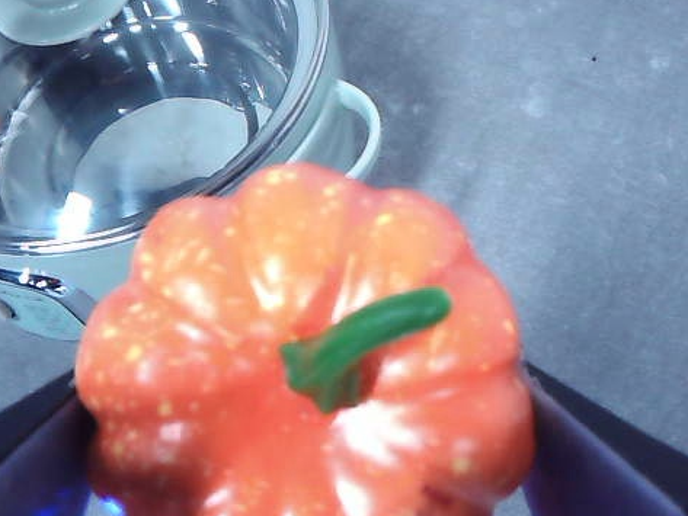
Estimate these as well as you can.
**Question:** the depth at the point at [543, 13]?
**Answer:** 0.480 metres.

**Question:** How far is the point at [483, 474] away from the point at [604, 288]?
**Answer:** 0.326 metres.

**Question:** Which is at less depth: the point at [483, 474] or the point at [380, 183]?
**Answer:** The point at [483, 474].

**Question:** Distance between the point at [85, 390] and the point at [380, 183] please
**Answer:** 0.349 metres.

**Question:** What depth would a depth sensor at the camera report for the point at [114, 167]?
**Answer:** 0.438 metres.

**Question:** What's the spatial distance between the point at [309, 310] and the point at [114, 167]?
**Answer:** 0.382 metres.

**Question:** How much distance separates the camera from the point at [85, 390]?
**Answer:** 0.093 metres.

